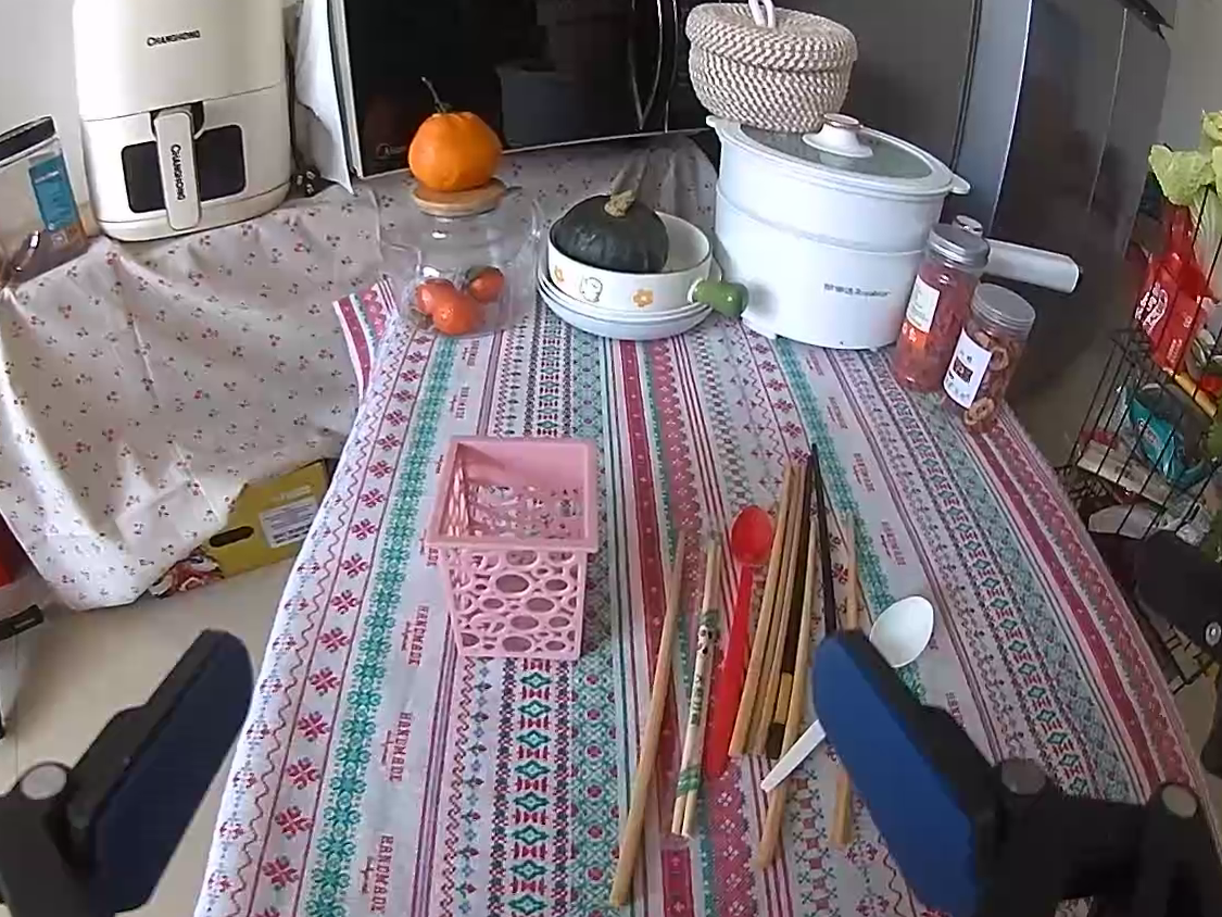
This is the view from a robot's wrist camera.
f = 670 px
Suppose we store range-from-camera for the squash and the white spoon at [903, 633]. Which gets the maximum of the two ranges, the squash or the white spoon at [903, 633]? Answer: the squash
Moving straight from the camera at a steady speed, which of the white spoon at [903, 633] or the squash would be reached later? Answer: the squash
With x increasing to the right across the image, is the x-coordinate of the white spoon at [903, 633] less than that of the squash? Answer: no
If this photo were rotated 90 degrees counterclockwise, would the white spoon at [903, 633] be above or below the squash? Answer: above
